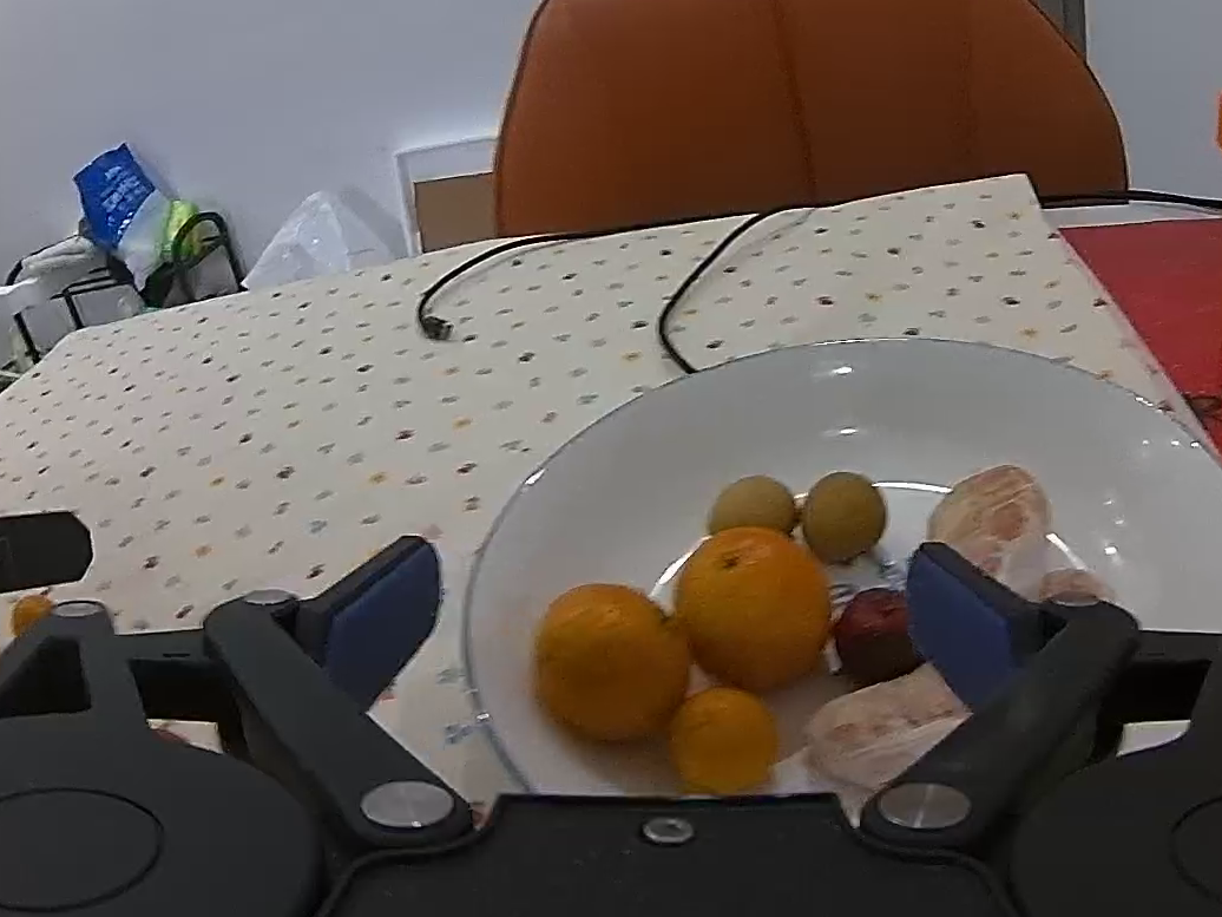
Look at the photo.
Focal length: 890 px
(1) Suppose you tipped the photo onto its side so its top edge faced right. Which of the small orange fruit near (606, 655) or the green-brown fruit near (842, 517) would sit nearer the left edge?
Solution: the small orange fruit
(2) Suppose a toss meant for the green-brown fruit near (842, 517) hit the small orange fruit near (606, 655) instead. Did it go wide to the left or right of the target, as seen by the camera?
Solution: left
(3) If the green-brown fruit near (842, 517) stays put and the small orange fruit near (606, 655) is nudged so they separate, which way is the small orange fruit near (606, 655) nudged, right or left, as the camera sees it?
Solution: left
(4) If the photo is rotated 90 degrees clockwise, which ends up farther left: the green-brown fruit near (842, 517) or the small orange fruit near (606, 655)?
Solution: the small orange fruit
